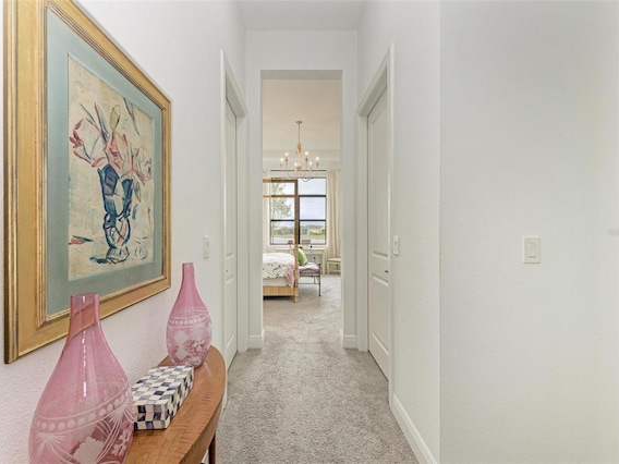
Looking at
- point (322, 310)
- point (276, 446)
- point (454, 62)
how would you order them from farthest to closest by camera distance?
point (322, 310) > point (276, 446) > point (454, 62)

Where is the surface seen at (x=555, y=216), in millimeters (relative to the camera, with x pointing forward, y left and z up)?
(1514, -1032, 66)

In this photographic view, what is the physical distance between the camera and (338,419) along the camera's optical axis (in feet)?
6.71

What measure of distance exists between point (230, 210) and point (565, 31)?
2.34m

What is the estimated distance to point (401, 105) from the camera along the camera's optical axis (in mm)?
1974

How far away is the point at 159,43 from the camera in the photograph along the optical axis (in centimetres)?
129

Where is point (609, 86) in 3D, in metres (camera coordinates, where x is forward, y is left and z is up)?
(1.55, -1.28, 0.62)

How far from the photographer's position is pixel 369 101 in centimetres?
283

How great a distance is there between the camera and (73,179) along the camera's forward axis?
0.80 meters

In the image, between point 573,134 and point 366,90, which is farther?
point 366,90

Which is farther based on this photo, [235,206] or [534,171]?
[235,206]

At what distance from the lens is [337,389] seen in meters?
2.42

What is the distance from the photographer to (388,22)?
2.22 metres

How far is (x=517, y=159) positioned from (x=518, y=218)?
245 millimetres

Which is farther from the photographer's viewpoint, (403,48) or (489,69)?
(403,48)

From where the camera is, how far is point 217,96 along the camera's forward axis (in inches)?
82.8

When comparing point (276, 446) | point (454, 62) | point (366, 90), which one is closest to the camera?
point (454, 62)

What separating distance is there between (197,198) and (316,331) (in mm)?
2480

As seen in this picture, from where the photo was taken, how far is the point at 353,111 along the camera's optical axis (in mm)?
3229

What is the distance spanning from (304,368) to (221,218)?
141 centimetres

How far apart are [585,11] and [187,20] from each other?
173 cm

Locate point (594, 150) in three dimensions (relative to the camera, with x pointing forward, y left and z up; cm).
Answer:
(153, -121, 34)

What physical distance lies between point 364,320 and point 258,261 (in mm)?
1108
